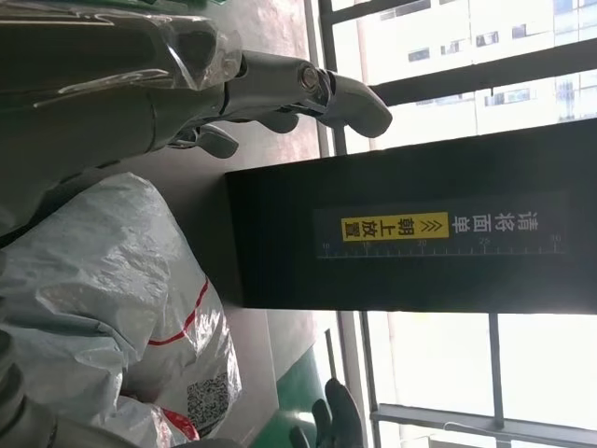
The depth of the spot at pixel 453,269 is 32cm.
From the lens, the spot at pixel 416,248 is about 32cm away.
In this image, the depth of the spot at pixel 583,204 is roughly 28cm.
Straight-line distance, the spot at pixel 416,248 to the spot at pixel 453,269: 3cm.
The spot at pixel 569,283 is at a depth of 29cm.
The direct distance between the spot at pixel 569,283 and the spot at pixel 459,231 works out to 8cm.
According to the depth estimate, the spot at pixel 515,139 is 29cm from the camera.
